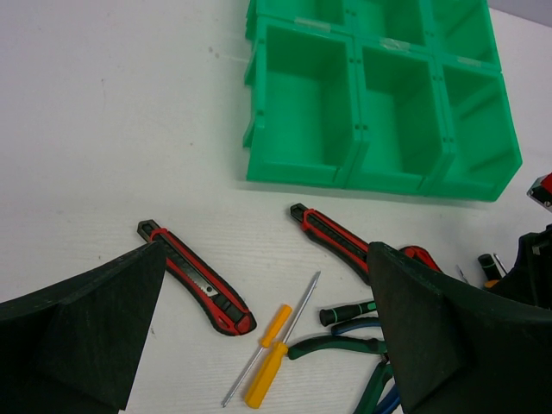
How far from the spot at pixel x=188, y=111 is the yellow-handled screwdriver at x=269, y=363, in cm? 29.7 cm.
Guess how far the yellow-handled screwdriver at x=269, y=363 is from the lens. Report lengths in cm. 34.4 cm.
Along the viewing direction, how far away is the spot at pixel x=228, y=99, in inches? 16.6 in.
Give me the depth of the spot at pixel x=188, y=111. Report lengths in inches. 15.8 in.
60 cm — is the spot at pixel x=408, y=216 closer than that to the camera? Yes.
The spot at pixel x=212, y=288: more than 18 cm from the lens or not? Yes.
